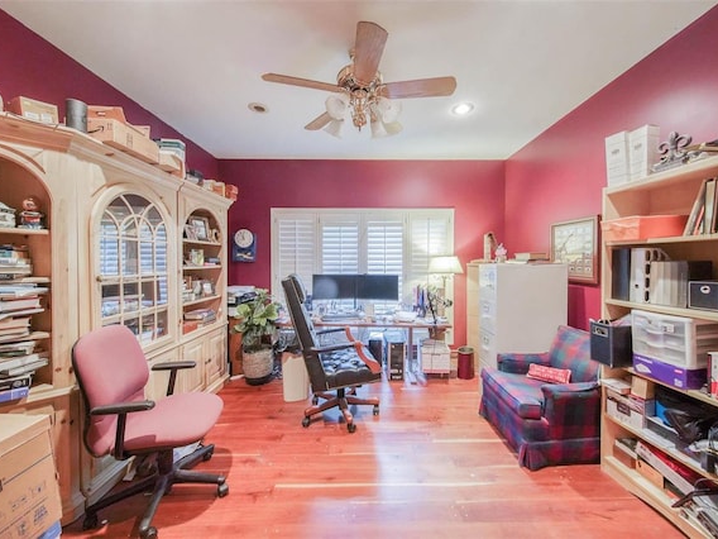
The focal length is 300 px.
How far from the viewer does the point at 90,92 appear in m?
2.13

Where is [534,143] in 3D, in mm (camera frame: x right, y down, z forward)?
(1932, -1382, 3217)

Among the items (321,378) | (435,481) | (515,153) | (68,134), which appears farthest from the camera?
(515,153)

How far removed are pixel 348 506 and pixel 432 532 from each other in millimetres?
456

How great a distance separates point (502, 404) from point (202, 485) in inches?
80.9

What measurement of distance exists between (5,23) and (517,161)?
4285 mm

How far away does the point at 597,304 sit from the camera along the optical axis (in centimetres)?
245

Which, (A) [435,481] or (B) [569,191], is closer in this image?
(A) [435,481]

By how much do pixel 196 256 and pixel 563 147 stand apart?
3.63 metres

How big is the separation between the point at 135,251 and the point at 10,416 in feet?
3.66

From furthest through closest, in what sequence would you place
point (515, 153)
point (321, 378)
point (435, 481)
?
point (515, 153), point (321, 378), point (435, 481)

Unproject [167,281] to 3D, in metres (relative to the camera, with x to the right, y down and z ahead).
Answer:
(-1.51, 0.10, 2.40)

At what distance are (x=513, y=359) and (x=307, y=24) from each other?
109 inches

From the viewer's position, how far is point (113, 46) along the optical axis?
1.88m

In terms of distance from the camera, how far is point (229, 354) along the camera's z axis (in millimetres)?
3383

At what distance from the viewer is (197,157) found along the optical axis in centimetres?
352

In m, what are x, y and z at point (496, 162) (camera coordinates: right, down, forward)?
(1.81, -1.40, 3.85)

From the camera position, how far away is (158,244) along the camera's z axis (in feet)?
7.60

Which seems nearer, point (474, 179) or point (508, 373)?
point (508, 373)

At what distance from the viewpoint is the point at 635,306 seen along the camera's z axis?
1662mm

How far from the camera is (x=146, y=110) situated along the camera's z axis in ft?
8.79

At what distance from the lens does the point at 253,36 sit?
69.7 inches

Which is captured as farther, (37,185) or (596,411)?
(596,411)
